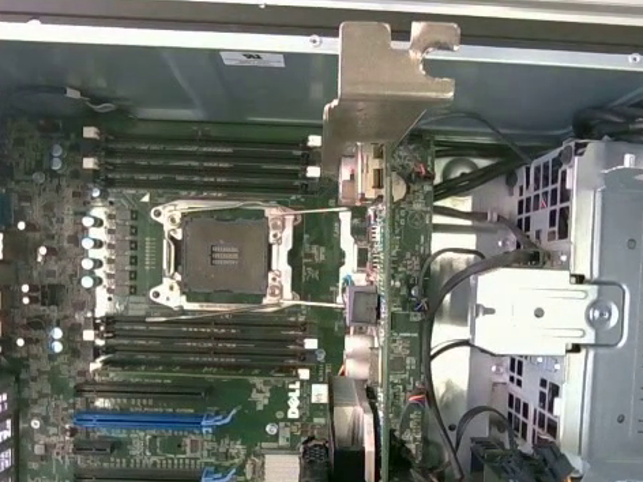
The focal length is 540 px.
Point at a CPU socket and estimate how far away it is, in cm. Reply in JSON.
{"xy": [217, 253], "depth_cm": 36.9}
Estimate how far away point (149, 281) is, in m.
0.370
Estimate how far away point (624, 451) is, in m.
0.307
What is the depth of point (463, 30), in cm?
22.3
